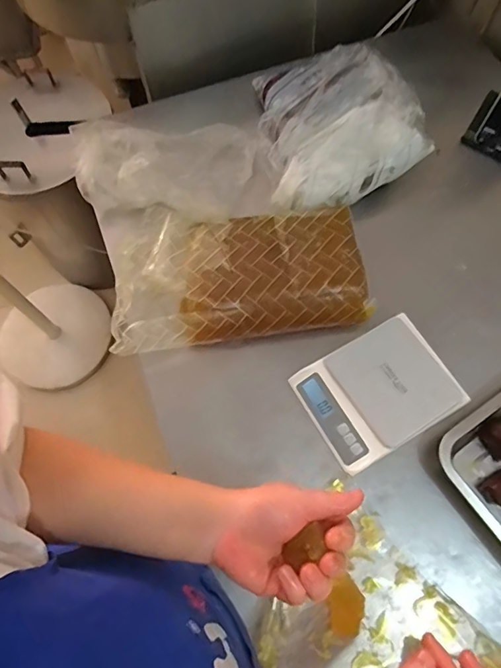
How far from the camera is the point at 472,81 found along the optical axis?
3.023 ft

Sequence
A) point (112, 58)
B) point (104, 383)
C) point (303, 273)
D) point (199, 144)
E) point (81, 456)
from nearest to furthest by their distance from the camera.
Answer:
point (81, 456), point (303, 273), point (199, 144), point (112, 58), point (104, 383)

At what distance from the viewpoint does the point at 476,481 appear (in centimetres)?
60.2

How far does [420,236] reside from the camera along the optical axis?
0.73m

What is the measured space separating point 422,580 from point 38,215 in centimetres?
122.1

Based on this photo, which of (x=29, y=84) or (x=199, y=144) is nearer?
(x=199, y=144)

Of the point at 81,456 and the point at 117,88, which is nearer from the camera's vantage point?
the point at 81,456

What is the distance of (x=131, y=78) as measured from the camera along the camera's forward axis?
3.507ft

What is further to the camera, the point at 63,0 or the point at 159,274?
the point at 63,0

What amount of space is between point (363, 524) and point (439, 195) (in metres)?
0.54

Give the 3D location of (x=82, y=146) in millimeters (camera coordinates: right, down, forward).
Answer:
(-262, -292, 730)

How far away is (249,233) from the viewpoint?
0.67m

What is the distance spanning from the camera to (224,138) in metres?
0.79

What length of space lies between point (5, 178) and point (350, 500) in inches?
43.96

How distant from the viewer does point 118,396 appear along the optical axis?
4.901ft

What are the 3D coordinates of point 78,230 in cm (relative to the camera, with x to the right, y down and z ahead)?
(-49.0, -29.5, 133.5)

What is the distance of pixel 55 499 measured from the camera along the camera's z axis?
343 millimetres

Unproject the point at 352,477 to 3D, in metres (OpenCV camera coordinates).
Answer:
(0.129, 0.181, 0.591)

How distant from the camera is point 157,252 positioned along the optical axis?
650 millimetres

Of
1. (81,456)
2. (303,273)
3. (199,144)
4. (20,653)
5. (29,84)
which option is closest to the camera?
(20,653)

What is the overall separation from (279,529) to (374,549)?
24.6cm

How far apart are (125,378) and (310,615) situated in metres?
1.09

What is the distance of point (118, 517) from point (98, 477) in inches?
1.34
